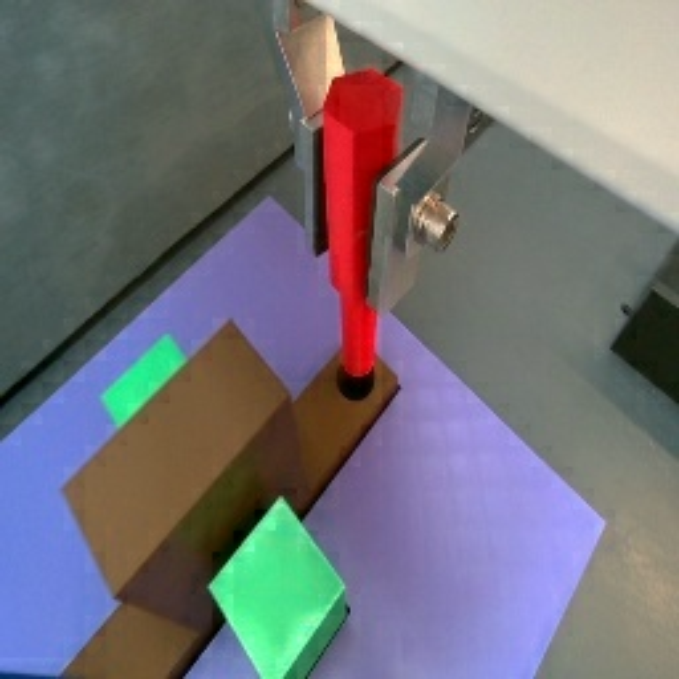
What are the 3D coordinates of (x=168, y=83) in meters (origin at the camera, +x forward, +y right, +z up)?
(0.314, -0.124, 0.148)

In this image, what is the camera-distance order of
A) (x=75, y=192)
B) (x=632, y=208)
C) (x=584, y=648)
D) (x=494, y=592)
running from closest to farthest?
(x=494, y=592)
(x=584, y=648)
(x=75, y=192)
(x=632, y=208)

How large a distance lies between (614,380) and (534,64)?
10.26 inches

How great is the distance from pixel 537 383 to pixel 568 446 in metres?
0.035

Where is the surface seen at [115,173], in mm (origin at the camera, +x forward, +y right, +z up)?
(301, -158, 92)

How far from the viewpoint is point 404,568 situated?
17.6 cm

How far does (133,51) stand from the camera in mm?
301

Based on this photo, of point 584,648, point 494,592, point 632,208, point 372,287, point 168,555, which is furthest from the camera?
point 632,208

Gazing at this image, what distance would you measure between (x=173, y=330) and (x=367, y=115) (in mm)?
161

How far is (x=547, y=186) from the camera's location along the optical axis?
0.345 meters

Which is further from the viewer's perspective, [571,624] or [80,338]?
[80,338]

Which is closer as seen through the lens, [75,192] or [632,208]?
[75,192]

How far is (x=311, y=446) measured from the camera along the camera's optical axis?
190mm

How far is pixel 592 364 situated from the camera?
27.4cm

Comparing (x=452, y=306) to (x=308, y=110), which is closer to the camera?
(x=308, y=110)

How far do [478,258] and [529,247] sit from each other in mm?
41

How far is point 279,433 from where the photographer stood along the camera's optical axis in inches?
5.14

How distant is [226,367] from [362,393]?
0.082 meters

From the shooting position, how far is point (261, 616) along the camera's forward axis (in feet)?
0.404

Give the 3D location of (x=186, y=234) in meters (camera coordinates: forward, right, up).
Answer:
(0.336, -0.117, 0.066)

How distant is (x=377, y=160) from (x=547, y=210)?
0.276 metres

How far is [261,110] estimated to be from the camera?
0.351m

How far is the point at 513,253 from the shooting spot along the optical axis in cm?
31.6
